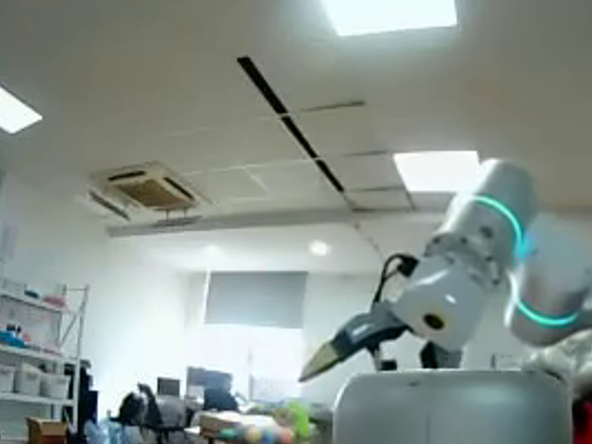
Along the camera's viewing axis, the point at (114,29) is two hundred thirty-five centimetres out.
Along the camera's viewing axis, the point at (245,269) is five hundred seventy-four centimetres out.
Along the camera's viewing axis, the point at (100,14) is two hundred twenty-four centimetres out.
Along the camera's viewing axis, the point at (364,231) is four hundred fifty-seven centimetres out.
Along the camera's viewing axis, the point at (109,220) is five hundred thirty-three centimetres out.
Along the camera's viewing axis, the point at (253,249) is five hundred thirty-three centimetres out.
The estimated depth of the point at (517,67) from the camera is two hundred twenty centimetres.
